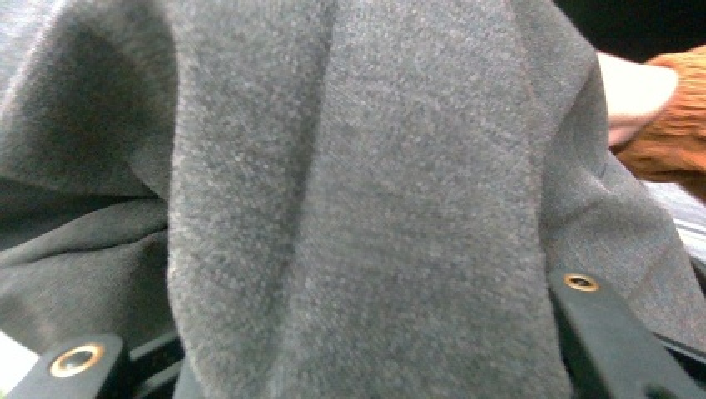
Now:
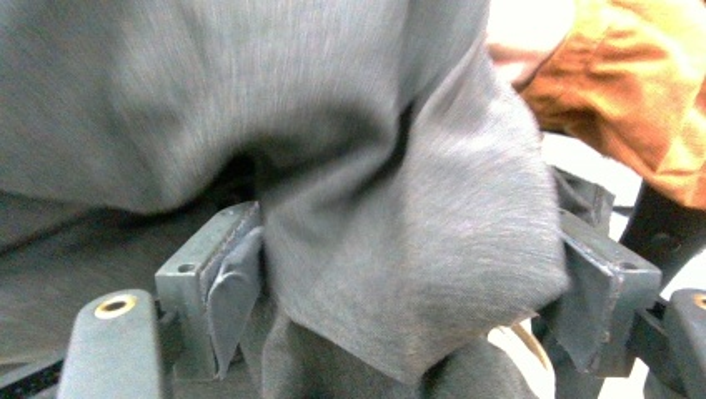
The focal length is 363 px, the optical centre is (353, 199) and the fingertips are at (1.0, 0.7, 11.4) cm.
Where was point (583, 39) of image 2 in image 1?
[687, 108]
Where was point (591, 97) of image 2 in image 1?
[700, 158]
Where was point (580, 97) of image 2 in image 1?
[687, 158]
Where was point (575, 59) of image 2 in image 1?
[679, 125]
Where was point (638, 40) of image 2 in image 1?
out of view
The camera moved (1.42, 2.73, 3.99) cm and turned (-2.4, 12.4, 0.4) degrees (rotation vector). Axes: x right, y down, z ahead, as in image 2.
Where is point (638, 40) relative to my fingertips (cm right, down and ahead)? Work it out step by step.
In image 1: out of view, so can't triangulate
Depth by eye ≈ 19.0 cm
Right of the camera ≈ 15.1 cm
Down from the camera ≈ -8.5 cm
Offset = (right, down, depth) - fingertips = (15.1, -8.5, 19.0) - (1.0, 0.7, 11.4) = (14.1, -9.2, 7.6) cm
Between the fingers? no
